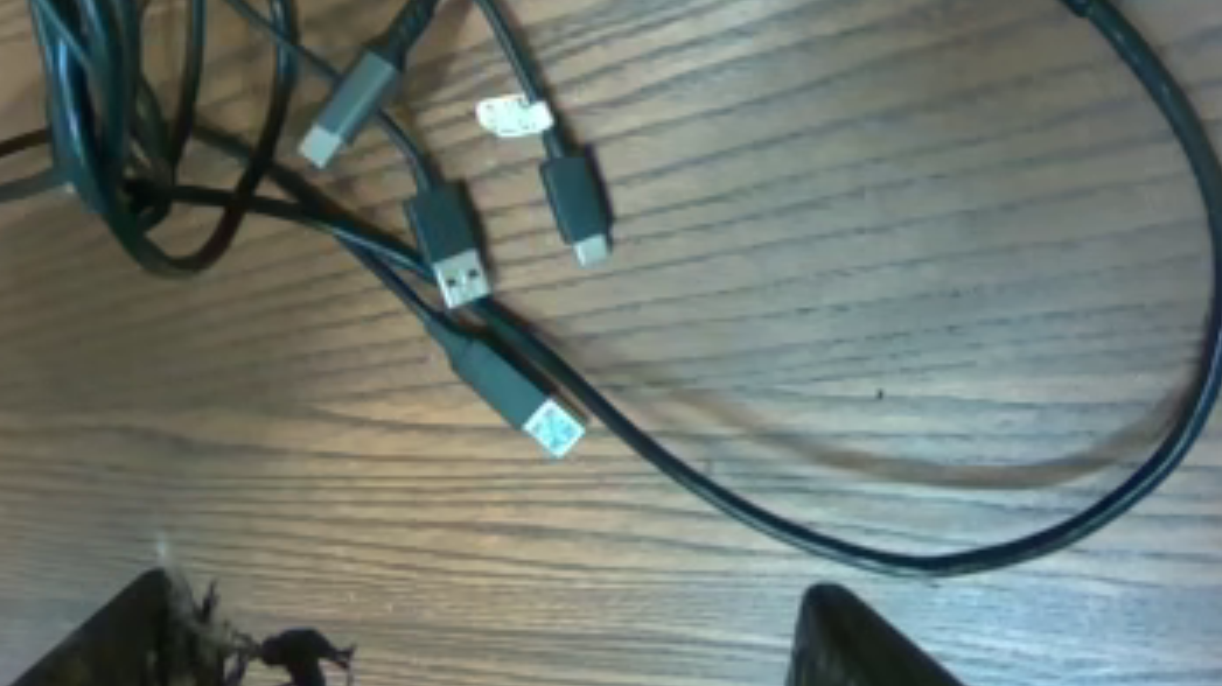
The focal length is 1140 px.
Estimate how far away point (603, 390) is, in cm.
29.6
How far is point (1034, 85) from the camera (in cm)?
23.5
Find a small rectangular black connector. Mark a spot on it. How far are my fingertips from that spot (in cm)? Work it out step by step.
Where the fingertips would meet: at (516, 639), depth ≈ 9.5 cm
Small rectangular black connector: at (439, 211), depth ≈ 29.2 cm
Ahead = object depth − fingertip depth = 29.2 − 9.5 = 19.7 cm
Right of the fingertips ≈ -2.0 cm
Down from the fingertips ≈ -3.7 cm
Total distance = √(ahead² + right² + down²) = √(19.7² + (-2.0)² + (-3.7)²) = 20.1 cm
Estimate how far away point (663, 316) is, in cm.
28.3
